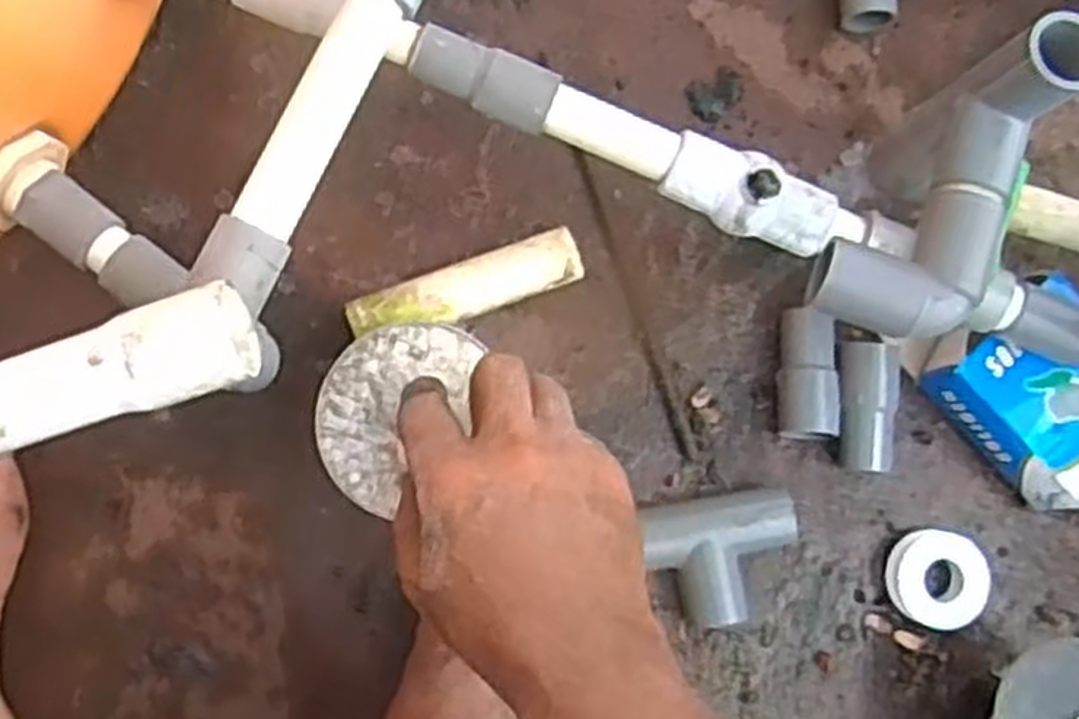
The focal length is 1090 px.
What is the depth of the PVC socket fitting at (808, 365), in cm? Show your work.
Opposite edges: (807, 306), (809, 440)
Actual size ≈ 7.7 cm
Size in the image = √((809 - 807)² + (440 - 306)²) = 134 px
Distance from the camera = focal length × actual size / size in the image = 1090 × 7.7 / 134 = 62.6 cm
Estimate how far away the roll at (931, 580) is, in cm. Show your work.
Opposite edges: (882, 580), (992, 580)
Actual size ≈ 6.2 cm
Size in the image = 992 - 882 = 110 px
Distance from the camera = focal length × actual size / size in the image = 1090 × 6.2 / 110 = 61.4 cm
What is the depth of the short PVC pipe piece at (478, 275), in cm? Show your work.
Opposite edges: (350, 330), (579, 249)
Actual size ≈ 14.0 cm
Size in the image = √((579 - 350)² + (330 - 249)²) = 243 px
Distance from the camera = focal length × actual size / size in the image = 1090 × 14.0 / 243 = 62.8 cm
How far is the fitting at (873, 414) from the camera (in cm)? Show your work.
Opposite edges: (868, 338), (868, 473)
Actual size ≈ 7.7 cm
Size in the image = 473 - 338 = 135 px
Distance from the camera = focal length × actual size / size in the image = 1090 × 7.7 / 135 = 62.2 cm
